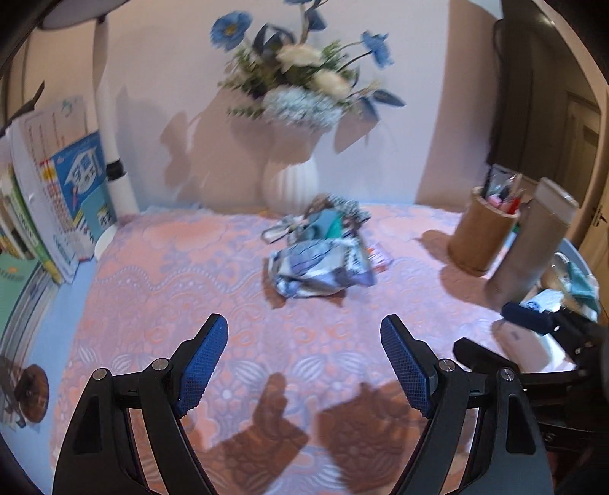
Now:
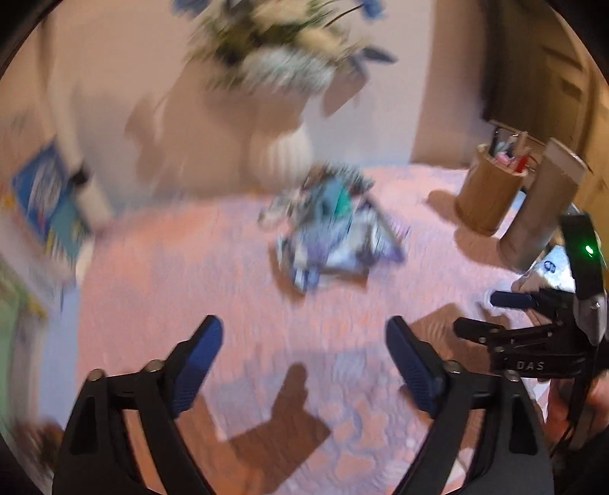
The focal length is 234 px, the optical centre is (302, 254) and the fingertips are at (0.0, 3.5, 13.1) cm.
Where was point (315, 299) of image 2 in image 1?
[293, 307]
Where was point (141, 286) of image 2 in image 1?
[150, 273]
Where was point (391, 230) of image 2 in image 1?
[371, 257]
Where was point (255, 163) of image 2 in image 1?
[266, 186]
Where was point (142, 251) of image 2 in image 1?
[157, 244]
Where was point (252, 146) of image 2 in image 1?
[266, 171]
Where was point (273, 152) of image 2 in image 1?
[282, 178]
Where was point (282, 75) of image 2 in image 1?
[296, 111]
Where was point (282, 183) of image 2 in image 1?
[288, 207]
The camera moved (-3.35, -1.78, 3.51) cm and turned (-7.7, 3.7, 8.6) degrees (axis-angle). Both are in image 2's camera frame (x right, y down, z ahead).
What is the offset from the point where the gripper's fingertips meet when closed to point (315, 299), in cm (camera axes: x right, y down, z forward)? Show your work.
Same point in image 1: (293, 307)
Lens distortion: small
Corrected for the turn = (293, 307) rotated by (7.7, -3.7, -8.6) degrees = (284, 277)
Disparity in x = 284 - 315 = -31 px
Pixels from centre = 284 - 302 = -18 px
Depth = (focal length * move right - pixels from centre * move ahead) / disparity = (234 * (-3.35) - (-18) * 3.51) / (-31) = (-783.9 - (-63.18)) / (-31) = -720.72 / (-31) = 23.2 cm
Right of the camera = (x - centre x) * depth / focal length = (315 - 302) * 23.2 / 234 = 1.3 cm
Down from the camera = (y - centre y) * depth / focal length = (299 - 254) * 23.2 / 234 = 4.5 cm
From the fingertips = (right, down, depth) - fingertips = (1.3, 4.5, 23.2) - (0.0, 3.5, 13.1) = (1.3, 1.0, 10.1) cm
Is that point where the fingertips would close? no
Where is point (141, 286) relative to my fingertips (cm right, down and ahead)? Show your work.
Same point in image 1: (150, 273)
Lens distortion: too large to triangulate
Depth by eye ~ 22.7 cm
Right of the camera ~ -18.9 cm
Down from the camera ~ 3.8 cm
From the fingertips = (right, down, depth) - fingertips = (-18.9, 3.8, 22.7) - (0.0, 3.5, 13.1) = (-18.9, 0.3, 9.6) cm
Is that point where the fingertips would close? no
